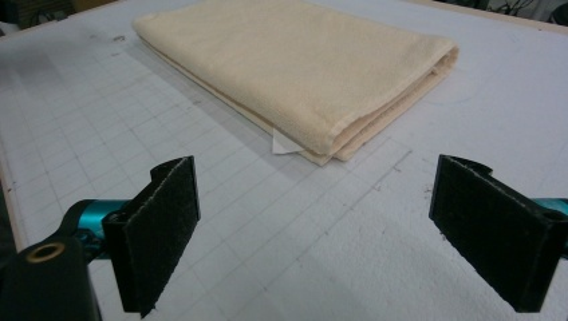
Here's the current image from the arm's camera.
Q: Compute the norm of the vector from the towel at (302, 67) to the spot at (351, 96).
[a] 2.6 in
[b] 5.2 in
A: a
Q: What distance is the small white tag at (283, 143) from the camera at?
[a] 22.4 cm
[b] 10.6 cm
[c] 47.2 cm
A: a
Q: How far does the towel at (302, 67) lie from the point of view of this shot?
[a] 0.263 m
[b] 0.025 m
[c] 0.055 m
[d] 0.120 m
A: a
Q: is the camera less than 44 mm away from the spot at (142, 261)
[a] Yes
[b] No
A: b
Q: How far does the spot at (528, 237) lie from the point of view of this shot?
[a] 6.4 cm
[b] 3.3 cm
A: a
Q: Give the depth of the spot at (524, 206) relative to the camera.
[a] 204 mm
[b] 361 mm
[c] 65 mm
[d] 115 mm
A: c
